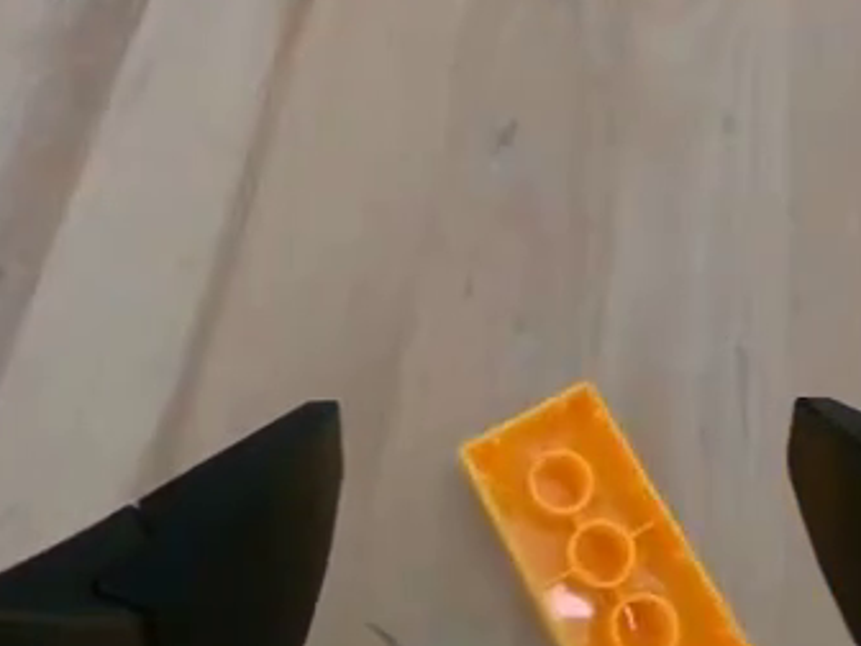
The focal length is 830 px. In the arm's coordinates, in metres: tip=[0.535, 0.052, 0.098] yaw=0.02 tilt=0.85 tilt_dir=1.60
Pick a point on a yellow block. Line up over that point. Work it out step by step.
Yellow block: at (595, 562)
Where the gripper would land: (533, 536)
Gap right in the picture ≈ 0.013 m
Gap up in the picture ≈ -0.005 m
Picture right, in the arm's axes = (cos(yaw), sin(yaw)) = (cos(0.02), sin(0.02)) = (1.000, 0.020)
Picture up, in the arm's axes = (-sin(yaw), cos(yaw)) = (-0.020, 1.000)
Move = gap right × picture right + gap up × picture up = 0.013 × (1.000, 0.020) + (-0.005) × (-0.020, 1.000) = (0.013, -0.005) m
New position = tip + move = (0.535, 0.052) + (0.013, -0.005) = (0.548, 0.047) m
Length of the move = √(0.013² + (-0.005)²) = 0.014 m
Lined up to begin with (within 0.02 m)? 0.014 < 0.02, so yes
